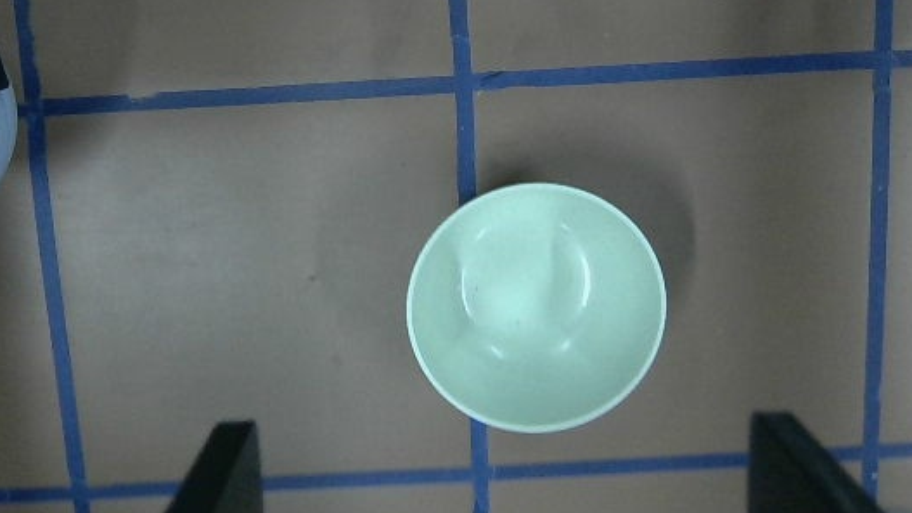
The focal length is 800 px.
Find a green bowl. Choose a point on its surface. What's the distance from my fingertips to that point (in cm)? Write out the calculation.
Where the fingertips would meet: pixel (500, 439), depth ≈ 16.0 cm
Green bowl: pixel (537, 295), depth ≈ 46.7 cm
Ahead = object depth - fingertip depth = 46.7 - 16.0 = 30.7 cm
Right of the fingertips ≈ 4.2 cm
Down from the fingertips ≈ 3.2 cm
Distance = sqrt(ahead^2 + right^2 + down^2) = sqrt(30.7^2 + 4.2^2 + 3.2^2) = 31.2 cm
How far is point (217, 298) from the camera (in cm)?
47.1
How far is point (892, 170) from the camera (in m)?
0.460
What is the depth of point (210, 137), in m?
0.457
